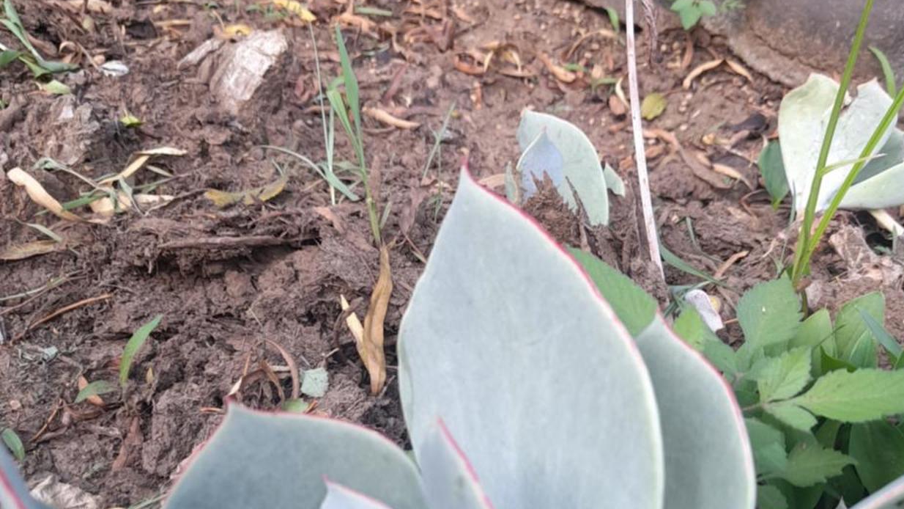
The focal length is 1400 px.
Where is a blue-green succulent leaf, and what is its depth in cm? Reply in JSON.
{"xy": [535, 400], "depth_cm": 50.1}
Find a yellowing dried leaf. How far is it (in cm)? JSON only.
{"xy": [372, 324], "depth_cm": 73.5}
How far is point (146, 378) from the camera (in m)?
0.734
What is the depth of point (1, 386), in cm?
73.9
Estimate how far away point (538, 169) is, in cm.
72.1
